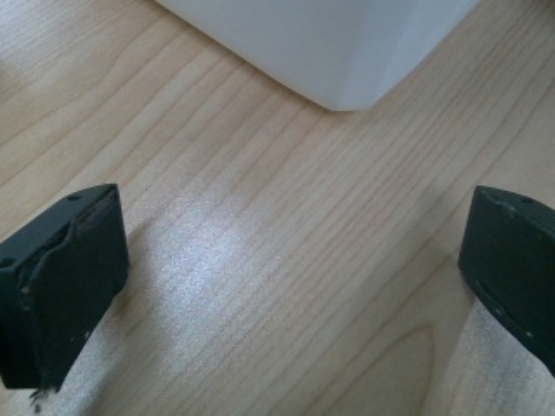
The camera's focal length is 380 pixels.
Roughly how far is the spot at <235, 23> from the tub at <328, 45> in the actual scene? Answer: Going straight from the spot at <235, 23> to the tub at <328, 45> covers 0.035 m.
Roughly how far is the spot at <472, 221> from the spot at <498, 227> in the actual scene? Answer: Going straight from the spot at <472, 221> to the spot at <498, 227> covers 0.008 m.
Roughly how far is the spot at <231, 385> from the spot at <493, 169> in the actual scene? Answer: Going straight from the spot at <231, 385> to the spot at <493, 169> covers 0.099 m.
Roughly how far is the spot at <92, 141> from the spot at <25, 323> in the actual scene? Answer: Going straight from the spot at <92, 141> to the spot at <25, 323> covers 0.070 m.
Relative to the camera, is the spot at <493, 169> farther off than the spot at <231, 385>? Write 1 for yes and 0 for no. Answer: 1
